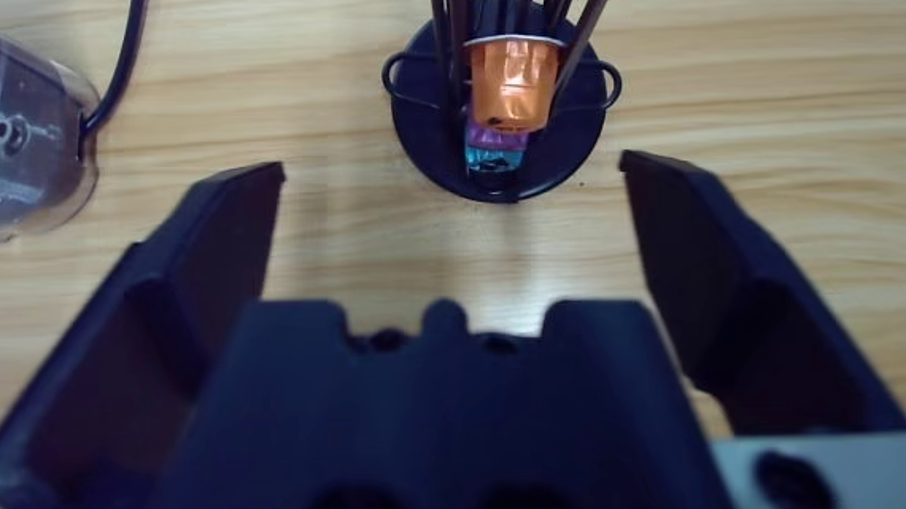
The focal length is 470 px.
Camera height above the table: 0.24 metres
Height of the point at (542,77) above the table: 0.09 metres
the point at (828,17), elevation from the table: 0.00 metres
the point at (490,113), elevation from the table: 0.09 metres
